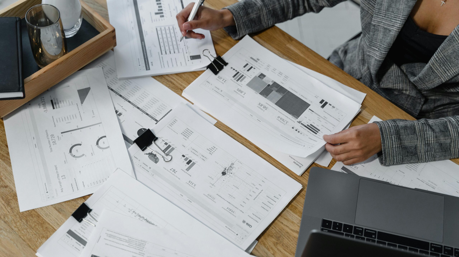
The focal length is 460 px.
(1) Measured from the camera, is the spot at pixel (266, 77) farther than the laptop trackpad near (400, 210)?
Solution: Yes
(2) Camera distance of the black binder clip near (148, 142)? Tell me briefly.
Solution: Somewhere near 711 millimeters.
(3) Give me the depth of the spreadsheet printout near (271, 100). Tell me briefly.
Solution: Maybe 772 millimeters.
